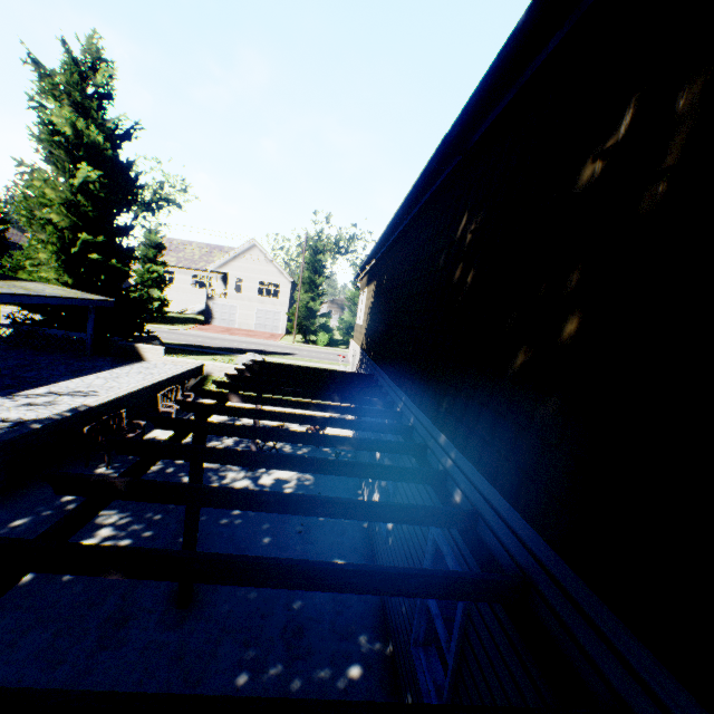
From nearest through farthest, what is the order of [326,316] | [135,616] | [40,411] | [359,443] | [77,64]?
[359,443], [135,616], [40,411], [77,64], [326,316]

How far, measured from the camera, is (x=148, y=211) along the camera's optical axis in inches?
2222

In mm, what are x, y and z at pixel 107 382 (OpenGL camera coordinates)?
(-9598, -966, -13742)

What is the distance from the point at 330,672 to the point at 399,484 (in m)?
2.59

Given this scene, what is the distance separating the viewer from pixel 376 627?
556 cm

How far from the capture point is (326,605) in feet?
19.2

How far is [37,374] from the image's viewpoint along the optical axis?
13.5m

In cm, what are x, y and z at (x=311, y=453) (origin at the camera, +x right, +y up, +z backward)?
(-153, -327, -1209)

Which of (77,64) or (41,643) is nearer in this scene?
(41,643)

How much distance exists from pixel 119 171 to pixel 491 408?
71.6 ft

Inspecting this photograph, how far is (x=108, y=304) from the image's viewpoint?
18.3 meters

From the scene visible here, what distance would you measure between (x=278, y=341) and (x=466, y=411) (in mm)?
36508

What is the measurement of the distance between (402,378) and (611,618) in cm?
503

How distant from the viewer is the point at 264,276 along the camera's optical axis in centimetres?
4497

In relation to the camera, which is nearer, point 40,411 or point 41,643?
point 41,643

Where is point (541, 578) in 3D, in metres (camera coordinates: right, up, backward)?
(1.12, -1.35, -2.17)

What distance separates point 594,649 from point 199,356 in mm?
23827

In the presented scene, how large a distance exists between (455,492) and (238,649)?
3.96m

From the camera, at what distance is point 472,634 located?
2910 millimetres

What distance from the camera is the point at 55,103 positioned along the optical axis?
15.5m

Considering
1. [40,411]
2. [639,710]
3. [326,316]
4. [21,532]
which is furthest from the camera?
[326,316]

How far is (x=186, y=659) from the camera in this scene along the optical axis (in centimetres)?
467

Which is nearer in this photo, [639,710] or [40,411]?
[639,710]
